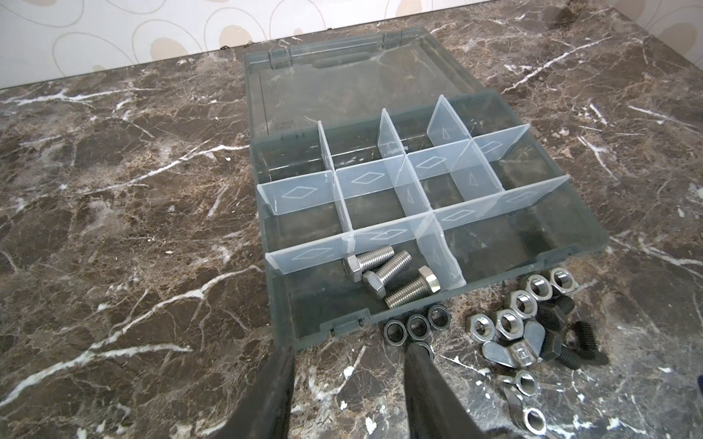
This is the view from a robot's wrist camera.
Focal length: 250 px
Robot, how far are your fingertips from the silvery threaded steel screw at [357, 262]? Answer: 13.5 cm
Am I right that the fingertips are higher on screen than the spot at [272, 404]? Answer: yes
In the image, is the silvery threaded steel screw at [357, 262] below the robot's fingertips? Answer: no
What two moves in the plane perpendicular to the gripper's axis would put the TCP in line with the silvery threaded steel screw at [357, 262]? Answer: right: 1.0 cm / down: 4.9 cm
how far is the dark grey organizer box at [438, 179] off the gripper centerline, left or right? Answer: right: 11.1 cm
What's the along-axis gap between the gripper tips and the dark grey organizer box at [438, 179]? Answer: 22.6 cm
